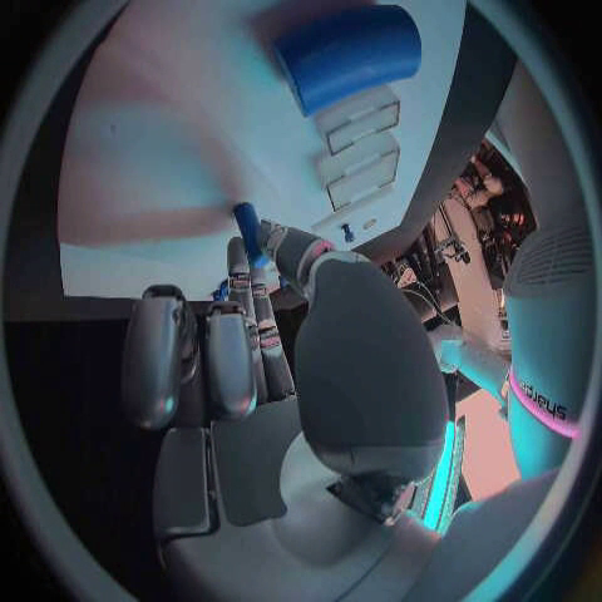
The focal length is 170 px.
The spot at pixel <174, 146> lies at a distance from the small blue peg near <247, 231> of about 7 centimetres.
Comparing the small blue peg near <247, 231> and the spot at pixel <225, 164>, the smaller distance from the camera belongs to the spot at pixel <225, 164>.
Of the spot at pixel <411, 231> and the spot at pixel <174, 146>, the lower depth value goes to the spot at pixel <174, 146>.
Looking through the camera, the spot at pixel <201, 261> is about 17 centimetres away.
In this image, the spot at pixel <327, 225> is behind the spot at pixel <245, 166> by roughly 11 centimetres.
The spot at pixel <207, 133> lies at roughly 7 centimetres from the camera.
